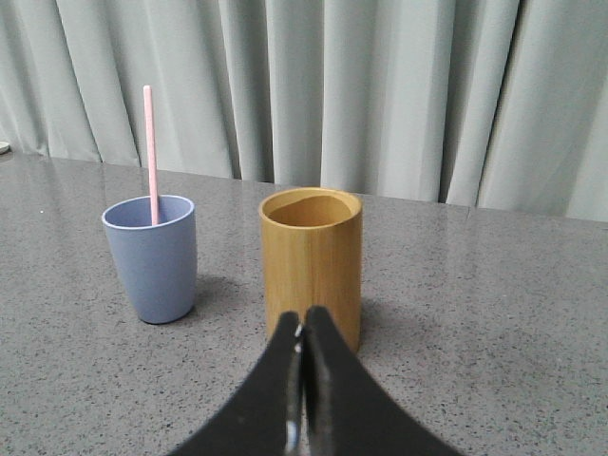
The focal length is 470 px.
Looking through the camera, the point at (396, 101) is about 67.7 centimeters away.
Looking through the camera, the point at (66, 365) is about 39.1 centimeters away.
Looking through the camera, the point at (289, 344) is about 9.3 centimeters away.
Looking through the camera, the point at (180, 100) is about 79.5 centimeters away.
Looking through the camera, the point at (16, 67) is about 92.3 centimeters away.
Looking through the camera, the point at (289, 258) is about 33.1 centimeters away.
